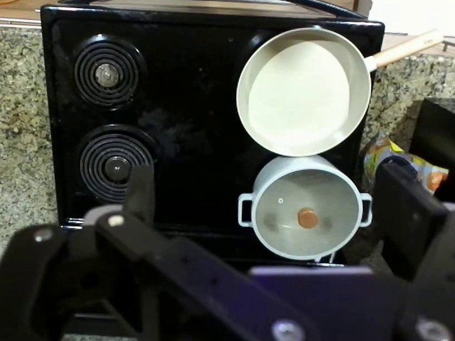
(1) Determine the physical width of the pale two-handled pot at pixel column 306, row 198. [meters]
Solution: Around 0.256 meters.
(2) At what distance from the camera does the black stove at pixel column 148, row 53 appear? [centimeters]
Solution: Around 92.0 centimeters.
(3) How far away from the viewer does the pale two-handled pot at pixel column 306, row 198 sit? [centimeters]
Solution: Around 95.4 centimeters.
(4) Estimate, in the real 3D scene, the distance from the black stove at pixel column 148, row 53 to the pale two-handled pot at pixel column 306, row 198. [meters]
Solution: Around 0.495 meters.
